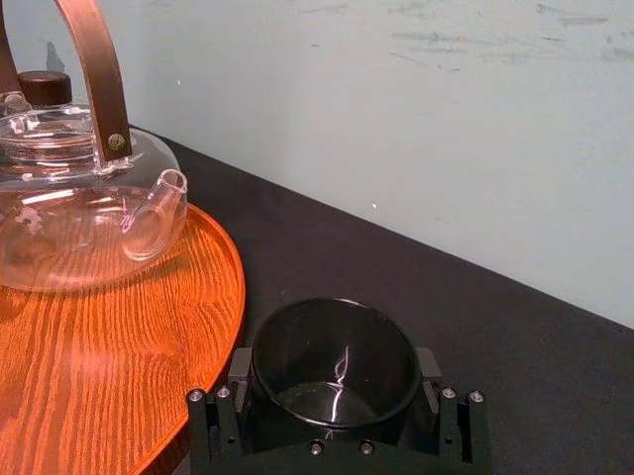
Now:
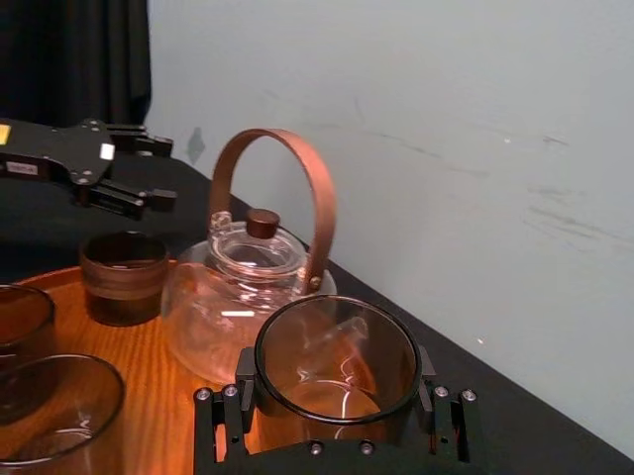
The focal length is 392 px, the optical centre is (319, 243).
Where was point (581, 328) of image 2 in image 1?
[464, 161]
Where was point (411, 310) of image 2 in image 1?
[304, 191]
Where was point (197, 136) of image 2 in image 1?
[52, 53]
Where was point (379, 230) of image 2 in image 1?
[255, 109]
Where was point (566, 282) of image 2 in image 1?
[442, 113]
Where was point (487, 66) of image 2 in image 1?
out of view
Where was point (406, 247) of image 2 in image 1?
[285, 122]
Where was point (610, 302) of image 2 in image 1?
[486, 123]
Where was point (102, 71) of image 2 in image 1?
out of view
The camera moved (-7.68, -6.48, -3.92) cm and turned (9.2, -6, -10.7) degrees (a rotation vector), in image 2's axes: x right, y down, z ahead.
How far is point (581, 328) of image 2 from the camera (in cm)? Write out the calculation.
In image 1: (464, 161)
Lens distortion: small
With the camera's turn undone = (464, 161) rotated by (-9.2, 6, 10.7) degrees = (517, 255)
Parallax in y = 255 - 328 = -73 px
Pixels from centre = 255 - 243 = 12 px
Depth = (focal length * move down - pixels from centre * move ahead) / parallax = (392 * (-6.48) - 12 * (-3.92)) / (-73) = (-2540.16 - (-47.04)) / (-73) = -2493.12 / (-73) = 34.2 cm
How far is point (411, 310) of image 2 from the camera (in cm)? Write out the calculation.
In image 1: (304, 191)
Lens distortion: small
With the camera's turn undone = (304, 191) rotated by (-9.2, 6, 10.7) degrees = (349, 256)
Parallax in x = 349 - 411 = -62 px
Pixels from centre = 349 - 319 = 30 px
Depth = (focal length * move right - pixels from centre * move ahead) / parallax = (392 * (-7.68) - 30 * (-3.92)) / (-62) = (-3010.56 - (-117.6)) / (-62) = -2892.96 / (-62) = 46.7 cm
